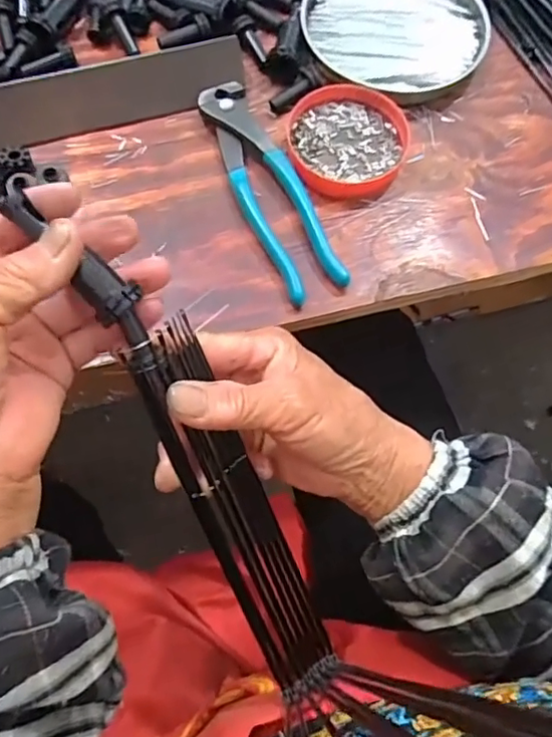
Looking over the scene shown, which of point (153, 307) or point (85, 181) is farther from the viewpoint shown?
point (85, 181)

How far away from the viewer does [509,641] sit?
11.30 inches

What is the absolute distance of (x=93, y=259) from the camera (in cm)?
24.9

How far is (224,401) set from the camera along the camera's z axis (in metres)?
0.263

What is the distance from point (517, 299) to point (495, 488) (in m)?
1.008

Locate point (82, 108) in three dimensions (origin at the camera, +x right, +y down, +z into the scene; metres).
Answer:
(-0.132, -0.178, 0.394)

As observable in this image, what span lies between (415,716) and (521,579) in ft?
0.266

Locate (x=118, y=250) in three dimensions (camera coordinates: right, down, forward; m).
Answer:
(-0.071, -0.053, 0.260)

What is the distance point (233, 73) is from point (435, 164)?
154 millimetres

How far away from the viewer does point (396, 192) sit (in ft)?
1.265

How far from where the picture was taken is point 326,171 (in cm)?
38.4

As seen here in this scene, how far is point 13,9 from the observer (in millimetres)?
412

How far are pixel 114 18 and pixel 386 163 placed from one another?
0.715 feet

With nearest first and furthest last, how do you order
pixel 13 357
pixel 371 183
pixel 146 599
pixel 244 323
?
pixel 13 357 < pixel 244 323 < pixel 371 183 < pixel 146 599

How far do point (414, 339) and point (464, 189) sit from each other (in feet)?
0.584

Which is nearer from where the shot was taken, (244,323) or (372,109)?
(244,323)

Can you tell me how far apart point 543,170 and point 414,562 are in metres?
0.281

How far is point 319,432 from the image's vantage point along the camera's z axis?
0.273m

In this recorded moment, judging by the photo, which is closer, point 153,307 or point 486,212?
point 153,307

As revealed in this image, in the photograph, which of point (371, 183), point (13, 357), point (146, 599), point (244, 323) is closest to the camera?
point (13, 357)

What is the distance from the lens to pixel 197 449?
0.913ft

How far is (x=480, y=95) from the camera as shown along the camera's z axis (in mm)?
421

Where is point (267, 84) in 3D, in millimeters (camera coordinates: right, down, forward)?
(-6, -204, 415)
